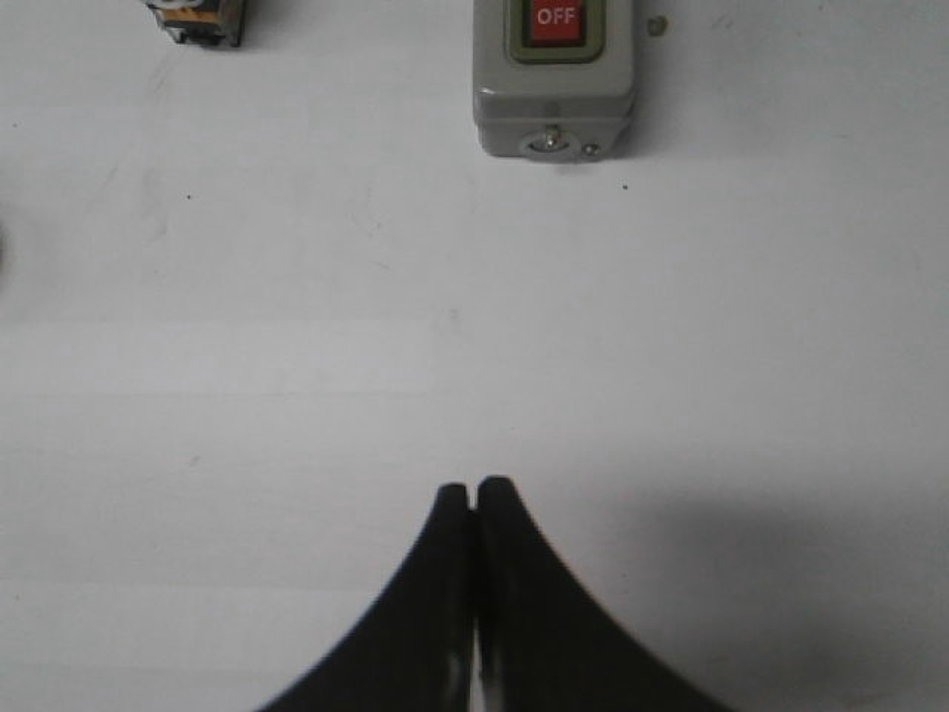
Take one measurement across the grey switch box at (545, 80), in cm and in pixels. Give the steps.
Real span: about 5.6 cm
Edge pixels: (473, 80), (633, 80)
Span in the image = 633 - 473 = 160 px
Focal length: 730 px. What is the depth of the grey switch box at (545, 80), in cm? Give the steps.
Distance = focal length * real span / span in the image = 730 * 5.6 / 160 = 25.5 cm
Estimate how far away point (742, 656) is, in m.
0.264
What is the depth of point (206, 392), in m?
0.293
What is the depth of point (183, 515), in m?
0.283
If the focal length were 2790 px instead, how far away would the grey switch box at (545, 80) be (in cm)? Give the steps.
Distance = focal length * real span / span in the image = 2790 * 5.6 / 160 = 97.6 cm
